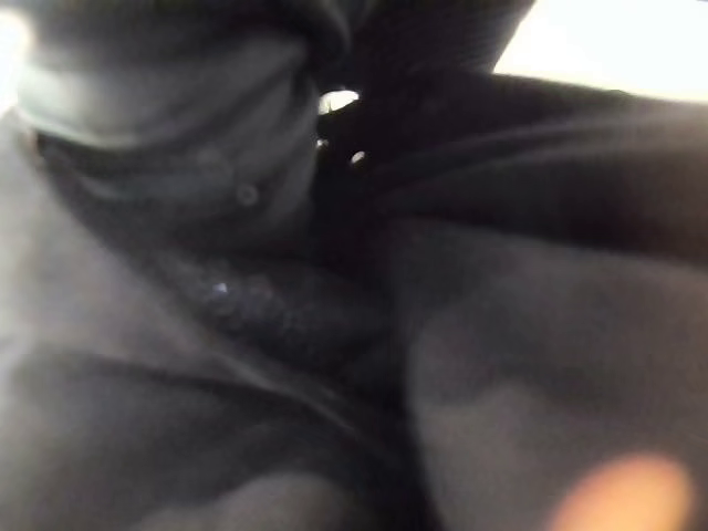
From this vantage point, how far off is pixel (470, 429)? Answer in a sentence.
Pixel (470, 429) is at a depth of 5.4 centimetres.
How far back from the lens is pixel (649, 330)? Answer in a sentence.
By my estimate, pixel (649, 330) is 4.9 centimetres from the camera.
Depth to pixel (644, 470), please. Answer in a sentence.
In camera coordinates, pixel (644, 470) has a depth of 4.1 centimetres.
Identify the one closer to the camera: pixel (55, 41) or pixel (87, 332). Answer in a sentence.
Looking at pixel (55, 41) and pixel (87, 332), the camera sits closer to pixel (87, 332).
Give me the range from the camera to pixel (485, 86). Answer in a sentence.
The distance between the lens and pixel (485, 86) is 7.0 centimetres.
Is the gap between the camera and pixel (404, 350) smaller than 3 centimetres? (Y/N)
N
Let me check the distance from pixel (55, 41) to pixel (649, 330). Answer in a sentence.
The Euclidean distance from pixel (55, 41) to pixel (649, 330) measures 12.8 centimetres.
